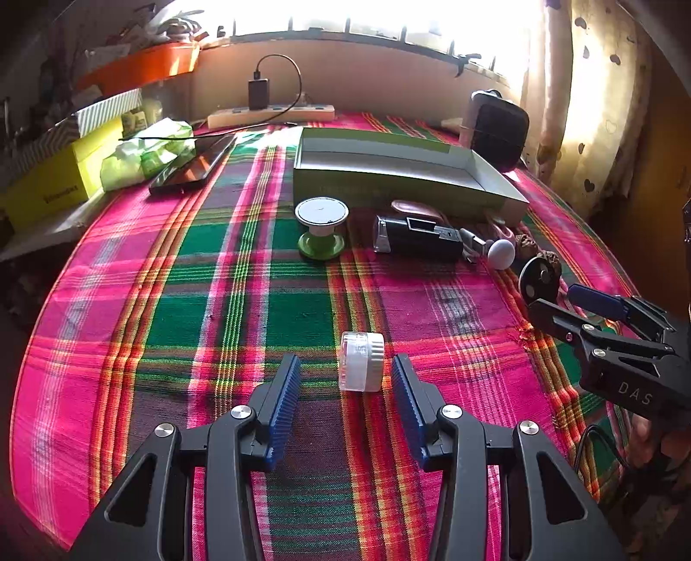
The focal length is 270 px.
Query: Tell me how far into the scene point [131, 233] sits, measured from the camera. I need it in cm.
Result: 18.3 cm
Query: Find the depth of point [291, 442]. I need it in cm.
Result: 10.3 cm
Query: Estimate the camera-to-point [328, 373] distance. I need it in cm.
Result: 12.7 cm
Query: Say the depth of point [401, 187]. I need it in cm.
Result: 20.7 cm
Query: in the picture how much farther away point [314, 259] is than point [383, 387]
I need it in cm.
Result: 5.2 cm
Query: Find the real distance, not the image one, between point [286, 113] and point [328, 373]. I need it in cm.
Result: 48.7 cm
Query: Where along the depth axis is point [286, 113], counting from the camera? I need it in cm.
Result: 41.2 cm
